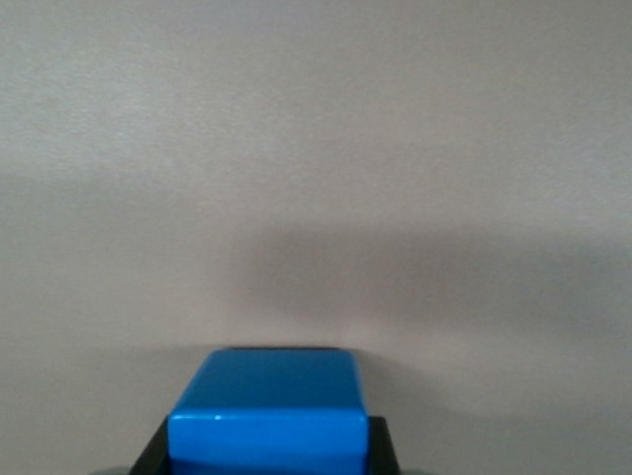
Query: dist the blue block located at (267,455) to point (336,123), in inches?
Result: 4.0 inches
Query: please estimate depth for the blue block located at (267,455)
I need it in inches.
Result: 5.0 inches
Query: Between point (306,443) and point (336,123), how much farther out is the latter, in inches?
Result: 1.6 inches
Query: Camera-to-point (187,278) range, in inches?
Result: 6.9 inches
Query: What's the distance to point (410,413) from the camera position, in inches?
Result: 7.0 inches
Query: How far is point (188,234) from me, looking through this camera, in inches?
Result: 6.8 inches
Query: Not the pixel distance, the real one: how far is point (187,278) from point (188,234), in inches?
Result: 0.6 inches
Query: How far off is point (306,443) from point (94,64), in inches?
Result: 5.3 inches
